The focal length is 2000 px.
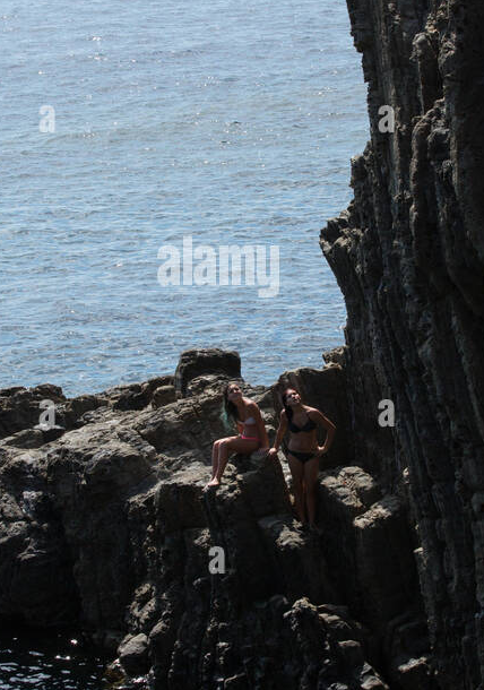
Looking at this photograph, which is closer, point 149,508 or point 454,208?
point 454,208

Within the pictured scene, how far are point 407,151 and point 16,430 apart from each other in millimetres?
17081

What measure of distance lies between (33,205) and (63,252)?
22.6ft

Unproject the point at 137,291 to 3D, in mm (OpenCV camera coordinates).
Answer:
(-3388, -1741, 64636)

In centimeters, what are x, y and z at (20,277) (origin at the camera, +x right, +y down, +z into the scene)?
(-750, -228, 6764)

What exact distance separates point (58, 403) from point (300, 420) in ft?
38.9

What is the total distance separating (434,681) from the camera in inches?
1297

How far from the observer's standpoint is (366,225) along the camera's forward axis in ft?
112

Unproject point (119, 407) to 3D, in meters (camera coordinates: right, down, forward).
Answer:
(-2.66, 1.36, 43.34)

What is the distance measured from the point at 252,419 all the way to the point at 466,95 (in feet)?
28.9

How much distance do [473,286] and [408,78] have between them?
13.0 ft

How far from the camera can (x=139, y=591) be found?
38698 mm

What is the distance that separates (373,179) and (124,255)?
36.6 m

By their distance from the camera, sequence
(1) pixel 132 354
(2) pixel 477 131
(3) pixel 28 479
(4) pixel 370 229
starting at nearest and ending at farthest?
1. (2) pixel 477 131
2. (4) pixel 370 229
3. (3) pixel 28 479
4. (1) pixel 132 354

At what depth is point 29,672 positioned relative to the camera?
38443 millimetres

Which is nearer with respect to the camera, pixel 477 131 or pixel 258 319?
pixel 477 131

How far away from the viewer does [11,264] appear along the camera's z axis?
69382mm

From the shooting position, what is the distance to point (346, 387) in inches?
1462

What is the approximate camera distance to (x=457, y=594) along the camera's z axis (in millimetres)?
31750

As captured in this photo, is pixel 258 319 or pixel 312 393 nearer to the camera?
pixel 312 393

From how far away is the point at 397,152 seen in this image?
1263 inches

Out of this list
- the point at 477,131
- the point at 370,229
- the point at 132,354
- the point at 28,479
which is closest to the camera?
the point at 477,131

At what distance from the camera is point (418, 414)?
32208 mm
